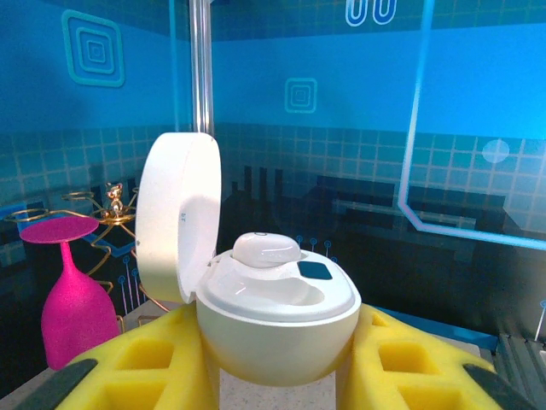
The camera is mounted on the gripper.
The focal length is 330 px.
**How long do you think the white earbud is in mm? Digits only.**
19

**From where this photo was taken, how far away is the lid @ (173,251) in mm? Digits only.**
61

